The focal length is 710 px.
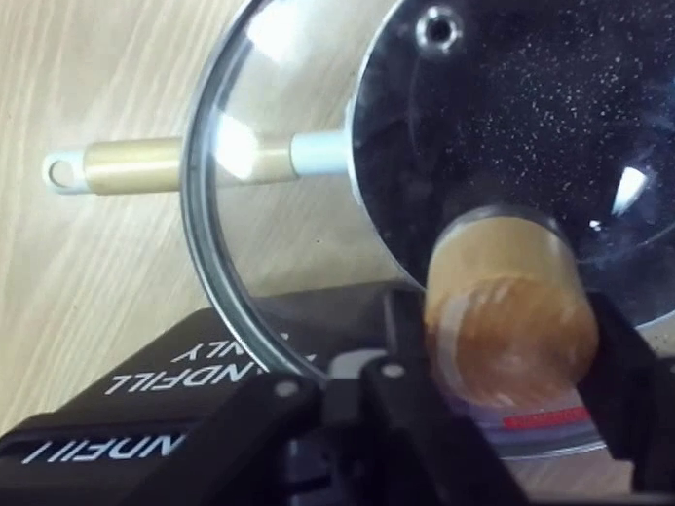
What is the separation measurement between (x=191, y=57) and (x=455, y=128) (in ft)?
0.836

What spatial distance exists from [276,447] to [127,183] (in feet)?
0.831

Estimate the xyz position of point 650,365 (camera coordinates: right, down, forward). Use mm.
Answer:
(58, 21, 129)

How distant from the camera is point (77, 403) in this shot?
0.333 metres

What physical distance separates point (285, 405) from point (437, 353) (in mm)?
49

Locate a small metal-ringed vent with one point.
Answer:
(440, 30)

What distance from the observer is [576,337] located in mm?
148

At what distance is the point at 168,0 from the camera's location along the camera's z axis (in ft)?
1.277

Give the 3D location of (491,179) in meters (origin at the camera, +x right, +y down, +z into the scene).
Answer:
(0.040, -0.019, 0.182)

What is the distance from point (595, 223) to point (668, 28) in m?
0.050

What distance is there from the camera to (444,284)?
0.156 meters

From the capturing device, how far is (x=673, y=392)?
11.7 centimetres

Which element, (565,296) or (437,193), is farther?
(437,193)

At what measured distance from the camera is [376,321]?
0.215m

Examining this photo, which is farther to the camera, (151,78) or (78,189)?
(151,78)

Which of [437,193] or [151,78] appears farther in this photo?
[151,78]

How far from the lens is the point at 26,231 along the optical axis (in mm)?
490

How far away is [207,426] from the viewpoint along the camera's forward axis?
11.0 centimetres
